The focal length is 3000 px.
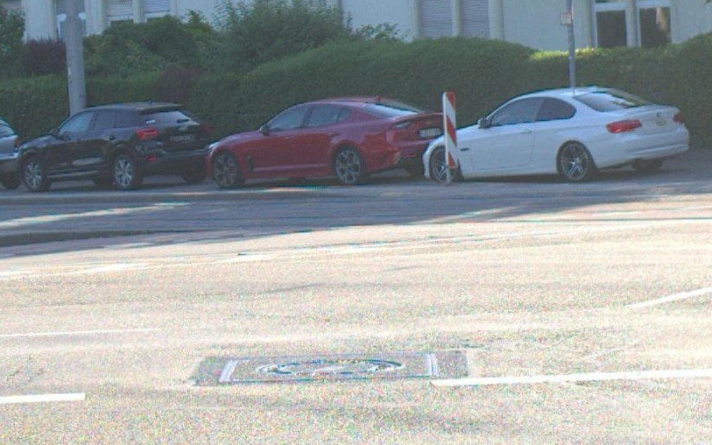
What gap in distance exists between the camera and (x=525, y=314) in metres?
16.8

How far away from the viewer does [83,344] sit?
15.9 m

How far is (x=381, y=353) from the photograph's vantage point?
49.0ft

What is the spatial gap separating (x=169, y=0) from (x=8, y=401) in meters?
61.8

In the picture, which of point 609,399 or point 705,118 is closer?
point 609,399

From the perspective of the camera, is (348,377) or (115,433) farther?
(348,377)

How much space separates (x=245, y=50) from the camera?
6035 centimetres

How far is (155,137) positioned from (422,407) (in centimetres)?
4052

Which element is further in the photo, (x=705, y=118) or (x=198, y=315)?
(x=705, y=118)

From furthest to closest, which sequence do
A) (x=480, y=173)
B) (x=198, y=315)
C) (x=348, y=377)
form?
(x=480, y=173), (x=198, y=315), (x=348, y=377)

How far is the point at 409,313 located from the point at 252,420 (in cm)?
482

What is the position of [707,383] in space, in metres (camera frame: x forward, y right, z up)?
(13.29, 1.55, -0.70)

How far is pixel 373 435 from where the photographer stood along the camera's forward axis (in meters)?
11.9

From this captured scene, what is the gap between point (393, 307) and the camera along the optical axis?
692 inches

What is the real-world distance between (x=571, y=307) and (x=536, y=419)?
4.88m

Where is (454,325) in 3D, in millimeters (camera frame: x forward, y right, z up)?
(16271, 529, -551)

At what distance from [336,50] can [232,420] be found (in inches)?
1654

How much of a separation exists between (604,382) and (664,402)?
72 cm

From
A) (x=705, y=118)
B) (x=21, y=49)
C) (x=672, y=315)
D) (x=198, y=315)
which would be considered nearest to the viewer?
(x=672, y=315)

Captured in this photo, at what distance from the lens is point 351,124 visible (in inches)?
1943

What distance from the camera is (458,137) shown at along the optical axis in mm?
47029

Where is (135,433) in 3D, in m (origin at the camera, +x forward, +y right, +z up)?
(12.06, -0.89, -0.84)

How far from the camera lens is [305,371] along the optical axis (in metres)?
14.2
